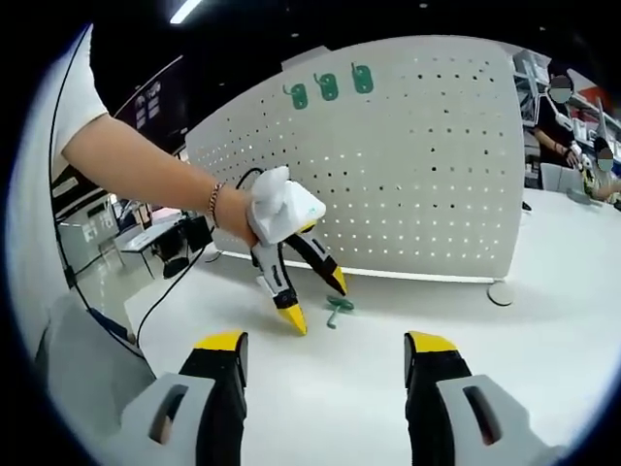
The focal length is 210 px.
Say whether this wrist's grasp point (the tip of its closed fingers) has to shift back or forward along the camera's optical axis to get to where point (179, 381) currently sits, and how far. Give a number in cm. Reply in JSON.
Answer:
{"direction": "back", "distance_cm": 7.9}

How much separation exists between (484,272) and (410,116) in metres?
0.26

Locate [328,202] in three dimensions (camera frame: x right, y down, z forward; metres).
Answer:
(0.009, -0.058, 0.331)

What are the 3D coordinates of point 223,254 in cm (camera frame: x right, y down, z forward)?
(-29.7, 5.0, 56.3)

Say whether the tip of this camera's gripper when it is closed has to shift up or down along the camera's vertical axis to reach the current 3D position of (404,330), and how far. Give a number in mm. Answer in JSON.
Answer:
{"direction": "down", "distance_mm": 63}

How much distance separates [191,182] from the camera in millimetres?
215

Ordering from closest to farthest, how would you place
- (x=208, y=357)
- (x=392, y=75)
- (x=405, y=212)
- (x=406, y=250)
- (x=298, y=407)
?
(x=208, y=357) → (x=298, y=407) → (x=392, y=75) → (x=405, y=212) → (x=406, y=250)

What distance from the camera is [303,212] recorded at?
210 millimetres

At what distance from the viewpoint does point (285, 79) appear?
0.26 metres

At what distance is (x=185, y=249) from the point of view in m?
0.68

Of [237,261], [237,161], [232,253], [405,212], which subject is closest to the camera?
[405,212]

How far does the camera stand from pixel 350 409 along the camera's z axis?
14.9 cm

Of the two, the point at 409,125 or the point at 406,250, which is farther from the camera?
the point at 406,250

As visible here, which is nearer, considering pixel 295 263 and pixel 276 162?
pixel 276 162

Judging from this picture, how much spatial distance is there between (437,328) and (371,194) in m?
0.21

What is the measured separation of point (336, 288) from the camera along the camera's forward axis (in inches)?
12.44

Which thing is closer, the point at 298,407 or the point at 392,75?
the point at 298,407

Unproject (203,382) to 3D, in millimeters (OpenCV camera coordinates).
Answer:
(-45, 55, 53)

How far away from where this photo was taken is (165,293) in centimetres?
40.2

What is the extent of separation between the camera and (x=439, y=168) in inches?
9.06

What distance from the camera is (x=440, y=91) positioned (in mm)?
180

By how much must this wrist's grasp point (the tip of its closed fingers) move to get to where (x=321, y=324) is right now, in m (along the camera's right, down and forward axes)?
(-0.013, 0.066, 0.143)

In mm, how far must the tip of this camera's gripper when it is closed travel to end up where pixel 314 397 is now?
121

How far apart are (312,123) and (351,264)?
24.8cm

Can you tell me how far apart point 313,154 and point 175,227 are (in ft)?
2.20

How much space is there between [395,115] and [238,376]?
0.995 ft

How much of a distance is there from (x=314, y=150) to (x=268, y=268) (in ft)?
0.62
